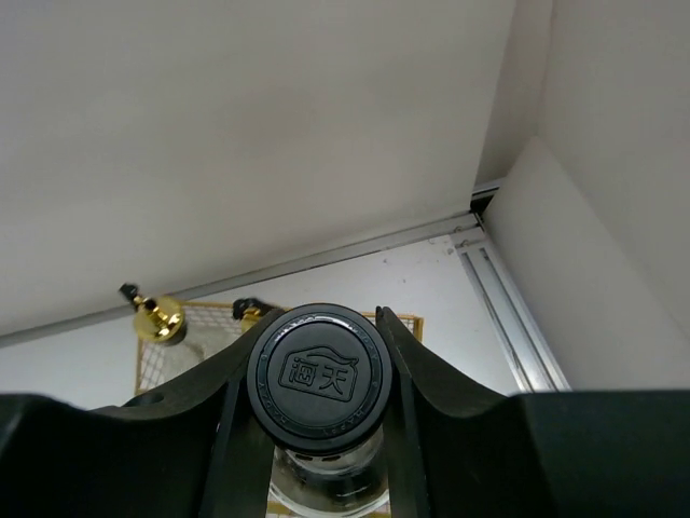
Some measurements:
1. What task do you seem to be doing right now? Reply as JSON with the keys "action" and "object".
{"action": "grasping or moving", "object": "bottle with a black cap"}
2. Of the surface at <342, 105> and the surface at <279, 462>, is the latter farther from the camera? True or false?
False
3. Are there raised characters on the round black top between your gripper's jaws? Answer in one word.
Yes
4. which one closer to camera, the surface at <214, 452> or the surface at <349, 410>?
The surface at <214, 452>
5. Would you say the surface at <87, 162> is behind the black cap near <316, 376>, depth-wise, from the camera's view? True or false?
True
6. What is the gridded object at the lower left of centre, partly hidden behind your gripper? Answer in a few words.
A wire basket
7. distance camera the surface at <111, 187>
0.491 meters
